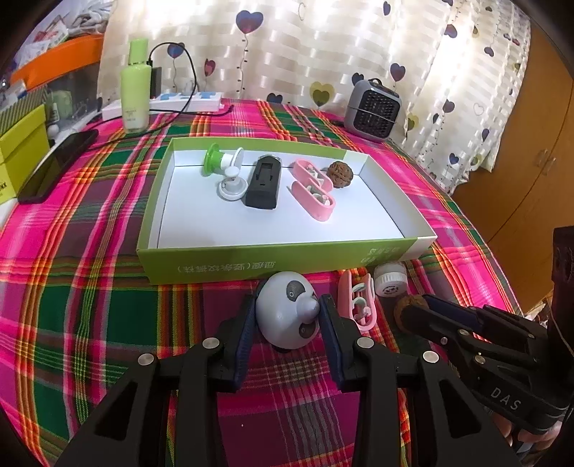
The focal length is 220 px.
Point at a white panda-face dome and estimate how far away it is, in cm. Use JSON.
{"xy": [287, 316], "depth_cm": 10.8}
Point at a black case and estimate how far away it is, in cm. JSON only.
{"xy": [264, 183], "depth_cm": 18.2}
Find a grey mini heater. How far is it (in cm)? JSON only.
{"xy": [373, 106], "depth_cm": 36.7}
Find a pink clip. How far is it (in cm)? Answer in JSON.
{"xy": [359, 302], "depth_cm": 13.9}
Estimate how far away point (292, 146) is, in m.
0.23
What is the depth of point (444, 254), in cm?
22.1
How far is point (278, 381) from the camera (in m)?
0.11
